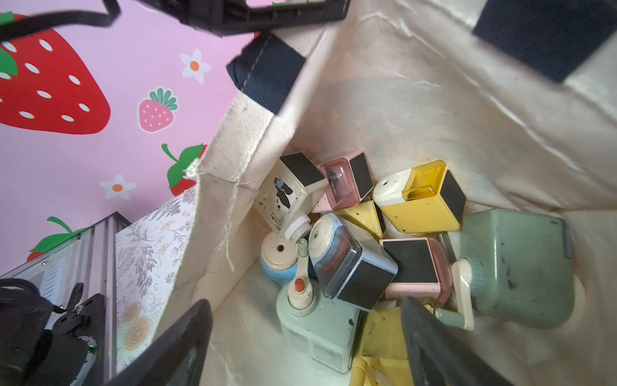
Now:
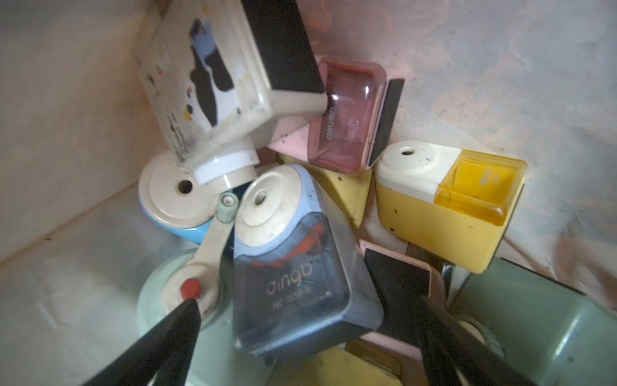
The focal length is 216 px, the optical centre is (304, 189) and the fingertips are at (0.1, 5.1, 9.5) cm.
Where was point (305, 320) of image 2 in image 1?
[349, 268]
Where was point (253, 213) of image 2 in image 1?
[314, 242]
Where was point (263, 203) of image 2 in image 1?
[317, 235]
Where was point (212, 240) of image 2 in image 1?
[301, 266]
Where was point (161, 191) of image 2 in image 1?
[271, 252]
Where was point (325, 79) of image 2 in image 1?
[325, 172]
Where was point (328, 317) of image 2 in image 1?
[356, 262]
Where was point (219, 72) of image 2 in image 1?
[286, 189]
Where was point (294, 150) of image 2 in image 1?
[324, 207]
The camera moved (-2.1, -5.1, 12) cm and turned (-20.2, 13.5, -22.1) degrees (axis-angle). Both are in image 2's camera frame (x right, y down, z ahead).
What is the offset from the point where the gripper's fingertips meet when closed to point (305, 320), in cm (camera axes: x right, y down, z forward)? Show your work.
Same point in image 1: (349, 268)
Lens distortion: small
Corrected for the turn = (349, 268) rotated by (20.2, -13.5, 22.1) degrees = (280, 190)
Parallax in y = 190 - 320 = -130 px
Pixels from centre = 190 - 189 = 1 px
Depth = (focal length · move down - pixels from centre · move ahead) / parallax = (216 · (-5.1) - 1 · 12) / (-130) = (-1101.6 - 12) / (-130) = -1113.6 / (-130) = 8.6 cm
Right of the camera ≈ 0.0 cm
Down from the camera ≈ 4.8 cm
Offset = (right, down, depth) - fingertips = (0.0, 4.8, 8.6) - (0.1, 5.1, 9.5) = (-0.1, -0.3, -0.9) cm
Would the fingertips close on that exact spot? yes
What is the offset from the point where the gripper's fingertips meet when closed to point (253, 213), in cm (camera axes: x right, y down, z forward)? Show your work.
Same point in image 1: (314, 242)
Lens distortion: small, but non-square pixels can throw off triangulation
Estimated depth ≈ 11.6 cm
Right of the camera = (x - centre x) · depth / focal length = (253 - 304) · 11.6 / 216 = -2.7 cm
Down from the camera = (y - centre y) · depth / focal length = (213 - 189) · 11.6 / 216 = 1.3 cm
Offset = (right, down, depth) - fingertips = (-2.7, 1.3, 11.6) - (0.1, 5.1, 9.5) = (-2.8, -3.8, 2.1) cm
Would the fingertips close on that exact spot? no
